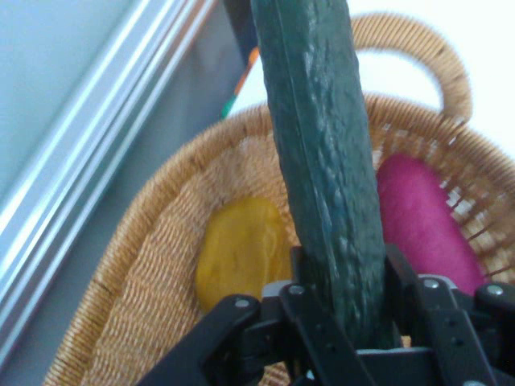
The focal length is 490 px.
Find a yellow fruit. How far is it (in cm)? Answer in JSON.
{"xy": [244, 256], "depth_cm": 29.5}
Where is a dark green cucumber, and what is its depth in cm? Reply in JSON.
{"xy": [304, 35], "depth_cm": 15.0}
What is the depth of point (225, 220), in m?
0.310
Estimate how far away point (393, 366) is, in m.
0.109
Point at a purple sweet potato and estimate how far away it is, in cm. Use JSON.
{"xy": [419, 224], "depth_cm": 29.1}
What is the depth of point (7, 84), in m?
0.456
